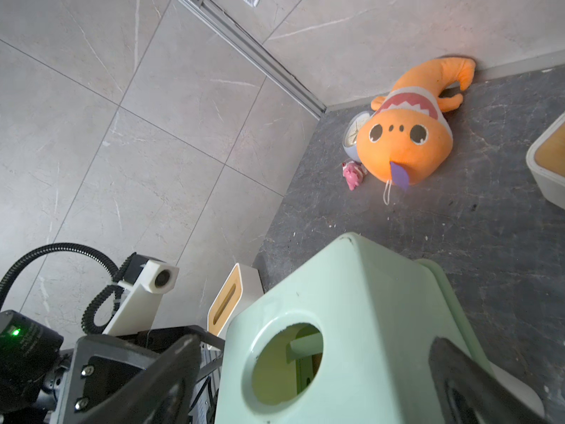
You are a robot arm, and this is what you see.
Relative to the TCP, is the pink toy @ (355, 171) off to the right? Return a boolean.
True
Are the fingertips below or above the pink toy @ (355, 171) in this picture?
Below
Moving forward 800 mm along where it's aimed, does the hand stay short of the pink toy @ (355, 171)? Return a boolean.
False
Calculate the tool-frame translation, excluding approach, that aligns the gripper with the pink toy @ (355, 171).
Right 65 mm, down 46 mm
